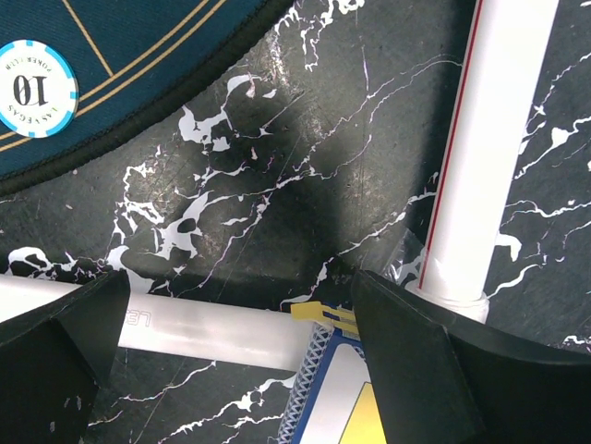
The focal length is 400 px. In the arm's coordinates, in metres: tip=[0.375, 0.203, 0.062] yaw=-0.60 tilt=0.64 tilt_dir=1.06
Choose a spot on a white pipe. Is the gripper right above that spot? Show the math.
White pipe: at (512, 22)
Going straight down, the gripper lands at: (245, 244)
Gap right in the picture ≈ 0.095 m
Gap up in the picture ≈ 0.090 m
Picture right, in the arm's axes = (cos(yaw), sin(yaw)) = (cos(-0.60), sin(-0.60)) = (0.825, -0.565)
Picture up, in the arm's axes = (-sin(yaw), cos(yaw)) = (0.565, 0.825)
Move = gap right * picture right + gap up * picture up = 0.095 * (0.825, -0.565) + 0.090 * (0.565, 0.825) = (0.129, 0.021) m
Goal = tip + move = (0.375, 0.203) + (0.129, 0.021) = (0.504, 0.224) m
Distance to move = sqrt(0.129^2 + 0.021^2) = 0.131 m
Lined up (within 0.02 m)? 0.131 >= 0.02, so no
